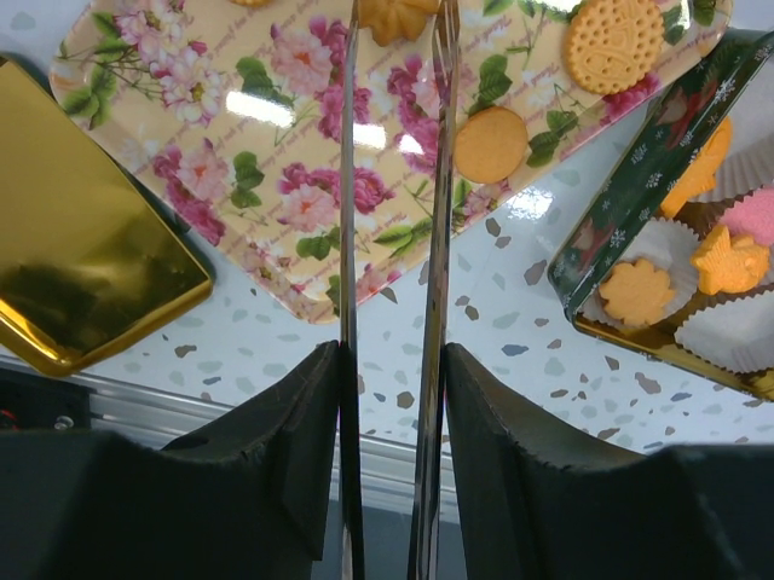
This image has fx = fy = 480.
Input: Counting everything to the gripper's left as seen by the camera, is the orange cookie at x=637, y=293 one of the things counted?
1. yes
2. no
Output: 2.
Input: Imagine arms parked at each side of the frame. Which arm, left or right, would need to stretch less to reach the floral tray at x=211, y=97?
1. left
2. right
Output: 1.
